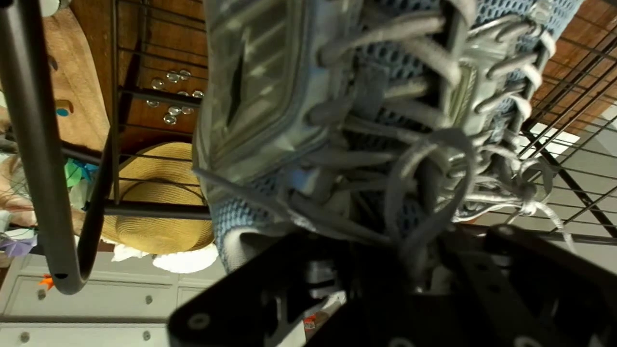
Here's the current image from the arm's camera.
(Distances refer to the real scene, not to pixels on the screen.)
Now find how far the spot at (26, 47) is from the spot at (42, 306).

I get 181.3 cm.

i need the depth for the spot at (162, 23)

Its depth is about 49.2 cm.

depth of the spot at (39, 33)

I'd estimate 11.4 cm.

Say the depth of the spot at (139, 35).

49.3 cm.

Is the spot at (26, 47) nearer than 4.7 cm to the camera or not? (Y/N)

N

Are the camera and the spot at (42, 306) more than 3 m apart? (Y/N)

N

